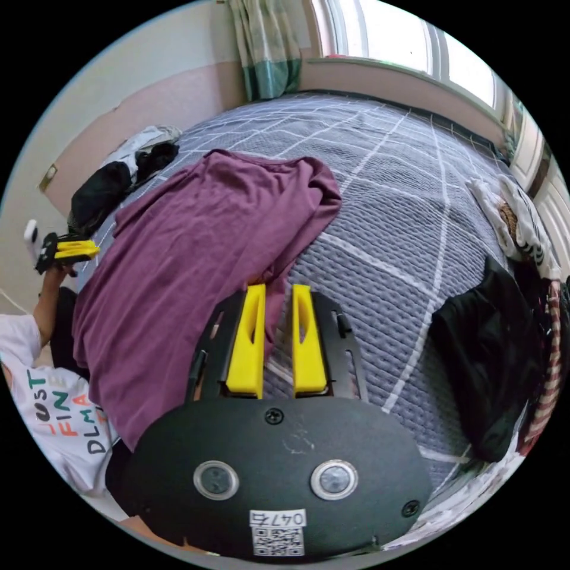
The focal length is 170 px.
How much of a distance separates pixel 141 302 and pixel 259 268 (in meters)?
0.202

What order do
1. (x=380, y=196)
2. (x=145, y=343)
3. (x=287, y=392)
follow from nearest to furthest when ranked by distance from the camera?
(x=287, y=392) < (x=145, y=343) < (x=380, y=196)

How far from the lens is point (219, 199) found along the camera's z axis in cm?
27.2

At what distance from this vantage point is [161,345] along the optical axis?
0.567ft

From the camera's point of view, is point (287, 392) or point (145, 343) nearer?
point (287, 392)

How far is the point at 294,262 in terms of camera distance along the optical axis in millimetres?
198

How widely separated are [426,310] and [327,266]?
12.9 centimetres

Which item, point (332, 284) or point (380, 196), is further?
point (380, 196)

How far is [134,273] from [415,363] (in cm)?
43.5

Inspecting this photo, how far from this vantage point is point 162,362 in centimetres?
16.4

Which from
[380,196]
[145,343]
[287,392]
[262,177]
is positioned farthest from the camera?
[262,177]

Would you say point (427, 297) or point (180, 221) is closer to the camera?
point (427, 297)

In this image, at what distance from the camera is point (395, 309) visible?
0.517ft

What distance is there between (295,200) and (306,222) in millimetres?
47

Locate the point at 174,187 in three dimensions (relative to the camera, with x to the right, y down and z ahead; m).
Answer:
(-0.265, -0.244, 0.309)

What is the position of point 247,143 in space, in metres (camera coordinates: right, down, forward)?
(-0.106, -0.425, 0.373)

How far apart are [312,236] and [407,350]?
175 mm

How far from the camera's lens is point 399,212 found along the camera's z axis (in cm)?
20.7

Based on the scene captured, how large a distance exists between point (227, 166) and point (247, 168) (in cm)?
5.3

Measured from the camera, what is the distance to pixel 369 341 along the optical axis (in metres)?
0.151

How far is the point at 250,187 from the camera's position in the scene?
0.269m

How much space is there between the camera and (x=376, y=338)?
0.495 feet

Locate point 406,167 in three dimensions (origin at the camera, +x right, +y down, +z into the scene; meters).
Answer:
(0.275, -0.274, 0.256)
